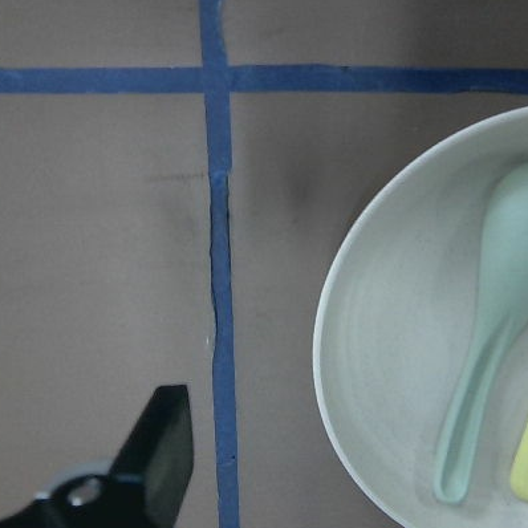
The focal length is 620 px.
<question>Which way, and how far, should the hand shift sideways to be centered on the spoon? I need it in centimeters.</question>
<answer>Right: 6.3cm.</answer>
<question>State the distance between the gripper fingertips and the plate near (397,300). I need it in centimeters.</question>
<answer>11.2cm.</answer>
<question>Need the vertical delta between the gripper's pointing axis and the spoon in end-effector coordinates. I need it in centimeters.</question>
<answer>Up: 2.8cm.</answer>
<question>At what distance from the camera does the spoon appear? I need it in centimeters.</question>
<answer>24.1cm.</answer>
